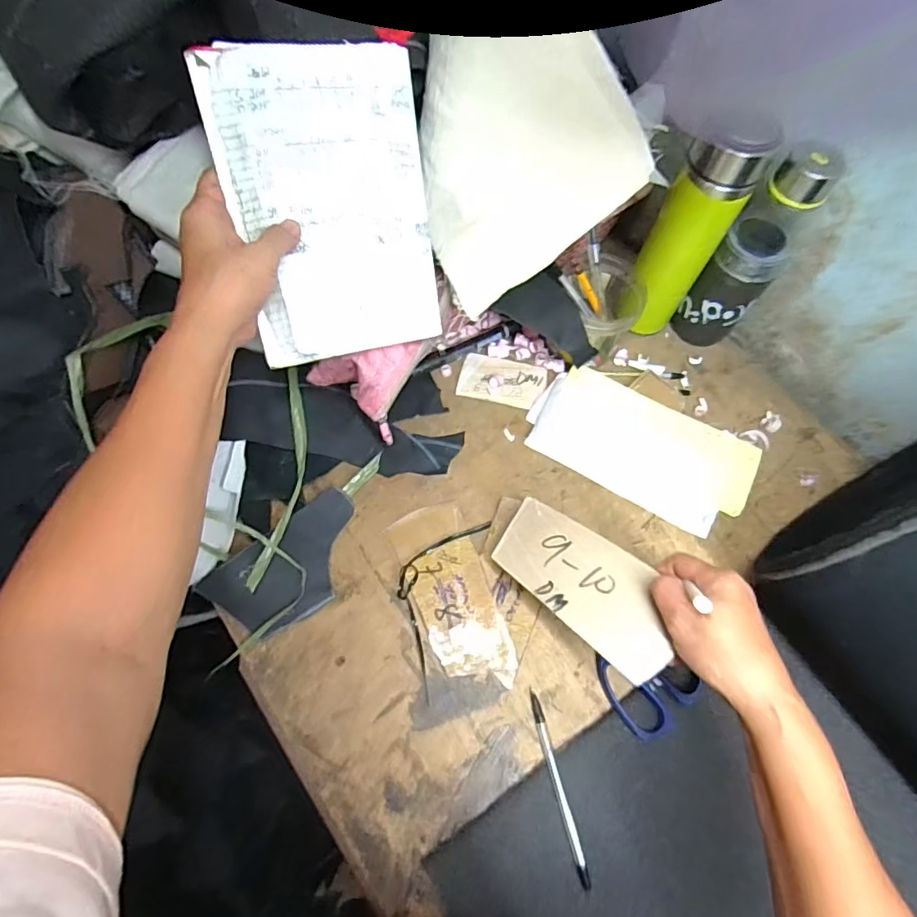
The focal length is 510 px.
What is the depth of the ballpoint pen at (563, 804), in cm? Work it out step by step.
Edge pixels: (532, 690), (588, 890)
True size parallel to the image plane ≈ 16.9 cm
Size in the image = √((588 - 532)² + (890 - 690)²) = 208 px
Depth = focal length · true size / size in the image = 510 · 16.9 / 208 = 41.4 cm
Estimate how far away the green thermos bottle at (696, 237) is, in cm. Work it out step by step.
Edge pixels: (751, 115), (633, 334)
True size parallel to the image plane ≈ 24.1 cm
Size in the image = √((751 - 633)² + (334 - 115)²) = 249 px
Depth = focal length · true size / size in the image = 510 · 24.1 / 249 = 49.4 cm
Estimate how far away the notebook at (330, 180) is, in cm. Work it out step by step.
Edge pixels: (293, 43), (357, 354)
True size parallel to the image plane ≈ 23.1 cm
Size in the image = √((357 - 293)² + (354 - 43)²) = 318 px
Depth = focal length · true size / size in the image = 510 · 23.1 / 318 = 37.0 cm
